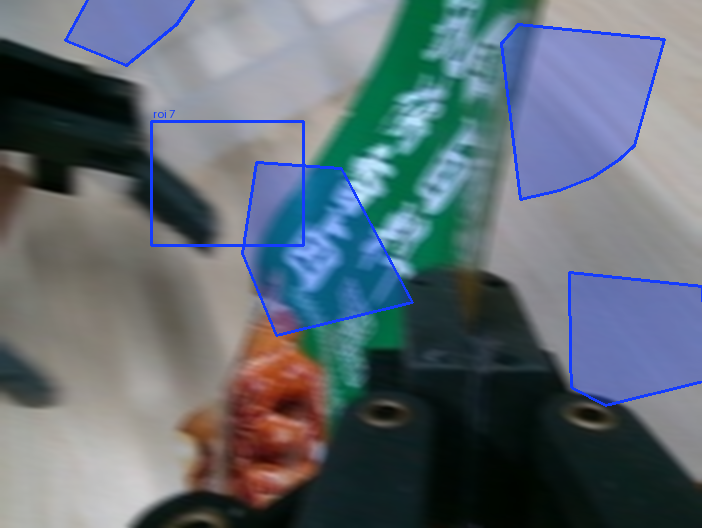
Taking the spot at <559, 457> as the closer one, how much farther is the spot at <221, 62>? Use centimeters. Roughly 33 cm
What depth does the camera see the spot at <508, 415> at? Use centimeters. Roughly 7 cm
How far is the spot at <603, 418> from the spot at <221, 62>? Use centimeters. Roughly 37 cm
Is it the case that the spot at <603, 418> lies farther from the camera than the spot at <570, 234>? No
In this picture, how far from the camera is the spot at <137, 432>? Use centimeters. Roughly 27 cm
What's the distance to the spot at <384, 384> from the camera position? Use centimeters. Roughly 9 cm
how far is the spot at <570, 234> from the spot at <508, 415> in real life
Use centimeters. Roughly 21 cm
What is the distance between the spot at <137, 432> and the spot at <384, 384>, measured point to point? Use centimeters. Roughly 21 cm
